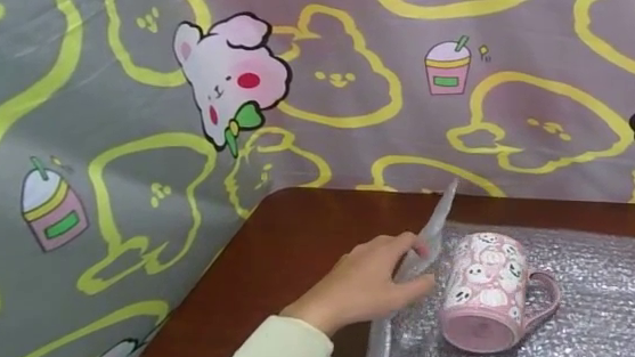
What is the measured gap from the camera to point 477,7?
548 mm

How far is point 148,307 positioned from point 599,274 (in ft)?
1.699

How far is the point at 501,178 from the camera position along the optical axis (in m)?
0.723

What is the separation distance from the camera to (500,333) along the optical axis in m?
0.515

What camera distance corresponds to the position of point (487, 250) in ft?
1.817

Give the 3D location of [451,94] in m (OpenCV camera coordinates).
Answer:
(0.161, -0.115, 0.642)

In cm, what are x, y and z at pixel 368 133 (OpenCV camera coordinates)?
(7.1, -7.0, 76.2)

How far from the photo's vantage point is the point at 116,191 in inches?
22.65

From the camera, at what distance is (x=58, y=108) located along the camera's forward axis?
497mm

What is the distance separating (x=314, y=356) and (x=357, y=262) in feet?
0.336

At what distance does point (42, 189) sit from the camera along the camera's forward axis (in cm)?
47.7

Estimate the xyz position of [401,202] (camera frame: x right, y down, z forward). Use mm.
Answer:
(140, 45, 905)

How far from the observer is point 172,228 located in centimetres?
66.0

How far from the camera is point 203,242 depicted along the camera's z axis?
744mm
